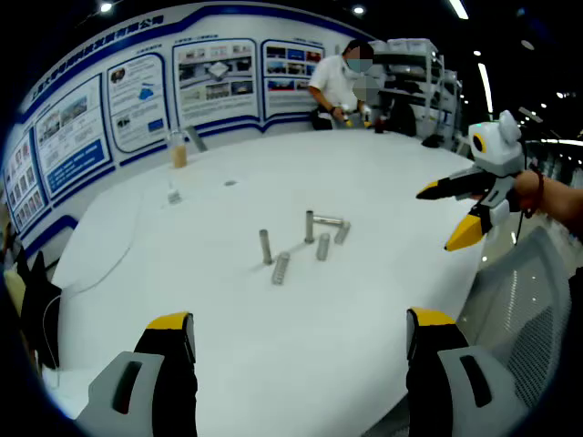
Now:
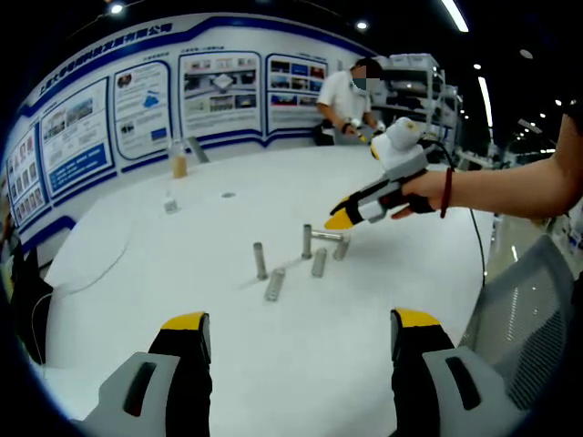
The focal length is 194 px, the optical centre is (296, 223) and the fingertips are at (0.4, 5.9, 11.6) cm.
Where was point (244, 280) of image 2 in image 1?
[251, 265]
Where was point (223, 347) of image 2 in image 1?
[233, 332]
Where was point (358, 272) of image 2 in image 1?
[360, 256]
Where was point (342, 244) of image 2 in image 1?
[343, 228]
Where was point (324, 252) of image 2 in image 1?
[327, 237]
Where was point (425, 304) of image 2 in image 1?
[425, 288]
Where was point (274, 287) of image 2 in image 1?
[280, 271]
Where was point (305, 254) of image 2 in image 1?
[308, 239]
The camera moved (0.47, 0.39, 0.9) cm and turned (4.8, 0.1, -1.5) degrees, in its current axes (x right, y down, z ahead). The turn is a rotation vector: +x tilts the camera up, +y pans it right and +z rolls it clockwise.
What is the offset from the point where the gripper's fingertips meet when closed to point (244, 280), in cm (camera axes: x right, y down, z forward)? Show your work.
In image 1: (251, 265)
Lens distortion: small
Without the rotation = (251, 265) rotated by (-4.8, -0.1, 1.5) degrees = (248, 281)
Disparity in x = 248 - 244 = 4 px, too small to triangulate
Depth by eye: about 26.1 cm
Right of the camera: about -7.4 cm
Down from the camera: about 8.2 cm
Offset = (right, down, depth) - fingertips = (-7.4, 8.2, 26.1) - (0.4, 5.9, 11.6) = (-7.8, 2.3, 14.5) cm
Would closing now pinch that exact spot? no
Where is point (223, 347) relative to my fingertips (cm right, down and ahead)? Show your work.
In image 1: (233, 332)
Lens distortion: too large to triangulate
Depth by eye: about 17.1 cm
Right of the camera: about -8.1 cm
Down from the camera: about 13.7 cm
Offset = (right, down, depth) - fingertips = (-8.1, 13.7, 17.1) - (0.4, 5.9, 11.6) = (-8.5, 7.8, 5.5) cm
Would closing now pinch that exact spot? no
